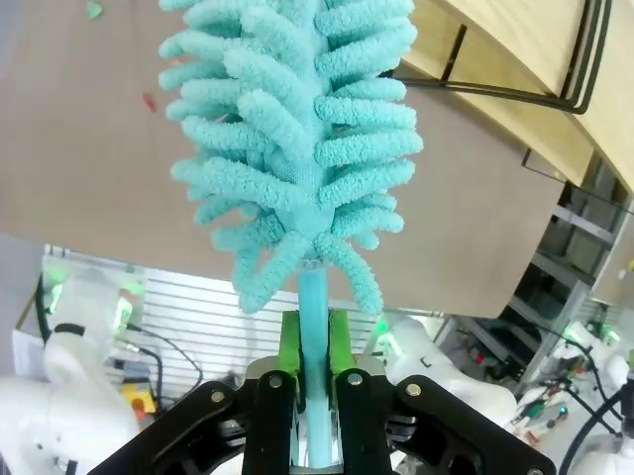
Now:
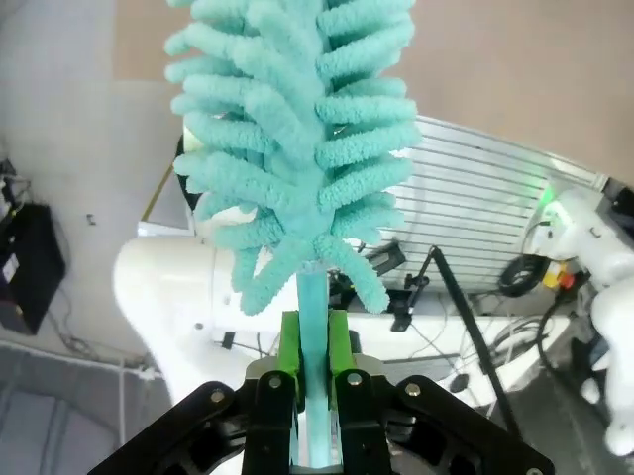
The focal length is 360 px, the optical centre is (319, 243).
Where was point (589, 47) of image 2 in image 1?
[407, 204]
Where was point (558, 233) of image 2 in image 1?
[391, 362]
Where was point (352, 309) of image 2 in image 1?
hidden
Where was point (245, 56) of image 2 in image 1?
moved
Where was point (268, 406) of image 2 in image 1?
on the gripper
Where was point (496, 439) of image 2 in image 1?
on the gripper
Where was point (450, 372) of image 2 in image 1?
out of view
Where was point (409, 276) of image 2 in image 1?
hidden
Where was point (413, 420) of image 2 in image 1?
on the gripper
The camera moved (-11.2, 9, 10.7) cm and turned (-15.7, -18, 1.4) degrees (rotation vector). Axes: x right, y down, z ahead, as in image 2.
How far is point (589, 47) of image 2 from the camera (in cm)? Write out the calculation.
Same point in image 1: (407, 204)
Lens distortion: too large to triangulate
Depth by eye ≈ 41.4 cm
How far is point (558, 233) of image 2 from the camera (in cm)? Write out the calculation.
Same point in image 1: (391, 362)
Lens distortion: too large to triangulate
Depth by eye ≈ 76.8 cm
